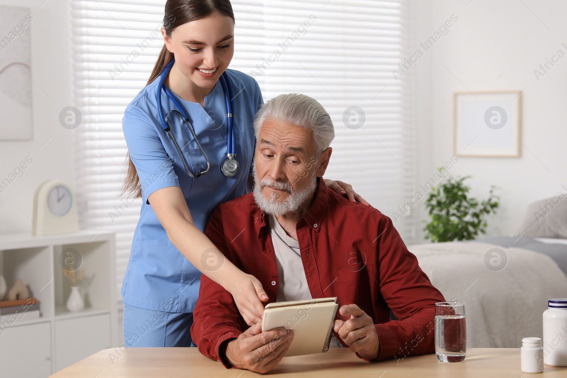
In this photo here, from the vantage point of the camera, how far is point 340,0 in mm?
5070

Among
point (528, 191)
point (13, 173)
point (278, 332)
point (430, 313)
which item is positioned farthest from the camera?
point (528, 191)

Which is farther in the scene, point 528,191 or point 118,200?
point 528,191

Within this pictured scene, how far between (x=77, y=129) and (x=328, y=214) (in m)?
2.56

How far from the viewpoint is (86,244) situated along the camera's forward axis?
3545 mm

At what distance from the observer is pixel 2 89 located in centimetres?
355

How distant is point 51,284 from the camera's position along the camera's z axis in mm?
3232

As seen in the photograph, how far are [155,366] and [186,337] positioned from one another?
461 millimetres

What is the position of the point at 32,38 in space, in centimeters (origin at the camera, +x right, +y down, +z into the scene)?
(-164, -98, 364)

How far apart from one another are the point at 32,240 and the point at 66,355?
0.71 meters

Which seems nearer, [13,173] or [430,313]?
[430,313]

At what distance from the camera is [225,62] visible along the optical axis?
5.50 feet

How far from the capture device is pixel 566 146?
181 inches

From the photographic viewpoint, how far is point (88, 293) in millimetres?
3568

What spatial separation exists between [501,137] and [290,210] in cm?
381

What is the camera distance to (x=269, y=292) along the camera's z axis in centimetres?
169

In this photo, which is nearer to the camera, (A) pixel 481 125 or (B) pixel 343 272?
(B) pixel 343 272

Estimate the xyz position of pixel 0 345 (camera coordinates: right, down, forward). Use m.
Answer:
(-1.57, 0.87, 3.10)

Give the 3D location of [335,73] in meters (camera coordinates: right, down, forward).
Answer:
(0.47, -1.04, 5.06)

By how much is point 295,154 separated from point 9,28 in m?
2.67

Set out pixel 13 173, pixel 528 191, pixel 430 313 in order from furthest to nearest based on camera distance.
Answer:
pixel 528 191, pixel 13 173, pixel 430 313

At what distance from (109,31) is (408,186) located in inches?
124

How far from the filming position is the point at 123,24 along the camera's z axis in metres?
3.94
